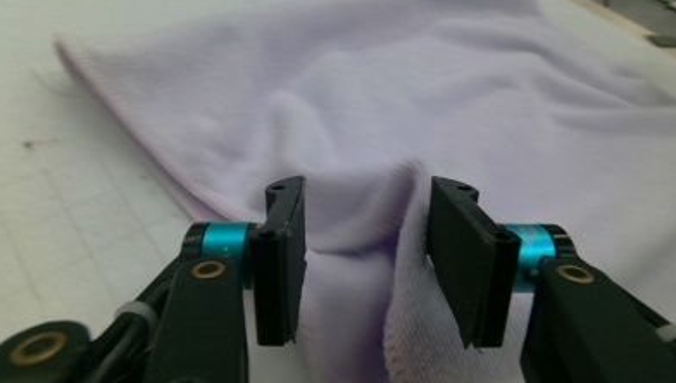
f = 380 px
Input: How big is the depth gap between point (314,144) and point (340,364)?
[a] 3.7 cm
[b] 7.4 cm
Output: b
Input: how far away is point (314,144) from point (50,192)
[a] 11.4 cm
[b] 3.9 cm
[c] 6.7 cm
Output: a
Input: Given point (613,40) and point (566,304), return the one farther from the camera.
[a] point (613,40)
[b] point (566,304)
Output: a
